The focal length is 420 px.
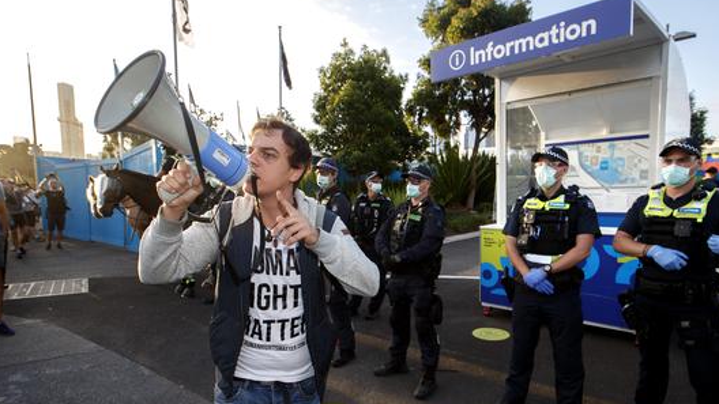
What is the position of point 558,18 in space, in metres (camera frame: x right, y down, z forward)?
(2.28, -2.09, 4.70)

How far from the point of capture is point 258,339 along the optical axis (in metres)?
1.62

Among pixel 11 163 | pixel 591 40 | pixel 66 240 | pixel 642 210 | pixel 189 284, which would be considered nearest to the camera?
pixel 642 210

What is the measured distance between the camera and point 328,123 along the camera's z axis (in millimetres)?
16577

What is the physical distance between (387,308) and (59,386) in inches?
154

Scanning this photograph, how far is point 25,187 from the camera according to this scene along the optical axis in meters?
12.5

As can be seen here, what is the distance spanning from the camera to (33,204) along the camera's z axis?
1254 centimetres

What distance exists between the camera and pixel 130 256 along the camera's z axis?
35.7 ft

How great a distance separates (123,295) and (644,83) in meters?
8.30

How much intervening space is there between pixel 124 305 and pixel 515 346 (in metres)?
5.72

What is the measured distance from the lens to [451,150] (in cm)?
1413

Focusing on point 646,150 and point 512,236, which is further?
point 646,150

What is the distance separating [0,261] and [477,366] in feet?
18.4

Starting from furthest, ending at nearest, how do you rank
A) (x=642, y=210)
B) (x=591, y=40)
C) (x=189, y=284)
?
(x=189, y=284) → (x=591, y=40) → (x=642, y=210)

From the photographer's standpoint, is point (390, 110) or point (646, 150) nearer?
point (646, 150)

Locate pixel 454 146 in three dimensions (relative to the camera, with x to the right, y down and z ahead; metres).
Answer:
(3.32, -1.95, 14.43)

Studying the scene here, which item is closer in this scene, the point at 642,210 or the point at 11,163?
the point at 642,210

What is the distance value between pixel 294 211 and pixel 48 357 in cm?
462

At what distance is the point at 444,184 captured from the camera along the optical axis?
14.6m

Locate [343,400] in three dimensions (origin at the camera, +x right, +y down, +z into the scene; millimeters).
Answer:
(-126, 1647, 3423)

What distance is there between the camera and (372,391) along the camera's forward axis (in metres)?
3.59

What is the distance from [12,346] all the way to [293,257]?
4.90 m

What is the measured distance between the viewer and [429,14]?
16472 millimetres
